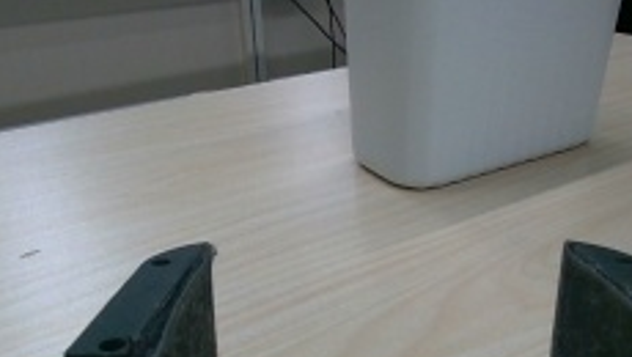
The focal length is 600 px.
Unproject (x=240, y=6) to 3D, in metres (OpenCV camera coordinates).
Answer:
(-0.193, -0.439, 1.599)

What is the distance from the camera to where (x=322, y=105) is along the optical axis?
44.9 centimetres

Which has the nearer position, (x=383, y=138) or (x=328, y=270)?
(x=328, y=270)

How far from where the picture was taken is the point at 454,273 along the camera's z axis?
0.23 meters

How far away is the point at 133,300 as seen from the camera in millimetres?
79

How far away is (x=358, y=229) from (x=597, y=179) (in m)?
0.14

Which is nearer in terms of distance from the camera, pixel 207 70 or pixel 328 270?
pixel 328 270

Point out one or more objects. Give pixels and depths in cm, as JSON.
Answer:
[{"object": "holder", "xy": [484, 45], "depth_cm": 28.3}]

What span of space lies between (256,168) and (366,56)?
0.09 metres

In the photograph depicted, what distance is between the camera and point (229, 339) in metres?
0.20

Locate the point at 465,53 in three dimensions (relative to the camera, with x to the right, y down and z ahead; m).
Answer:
(0.069, -0.057, 0.280)

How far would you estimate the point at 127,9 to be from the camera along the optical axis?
4.789ft

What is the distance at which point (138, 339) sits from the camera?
0.07m

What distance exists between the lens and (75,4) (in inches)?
55.05

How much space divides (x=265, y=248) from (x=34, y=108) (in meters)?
1.33

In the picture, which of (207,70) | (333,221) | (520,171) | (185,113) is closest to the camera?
(333,221)

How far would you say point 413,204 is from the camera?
11.54 inches

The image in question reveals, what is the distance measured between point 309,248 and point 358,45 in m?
0.11
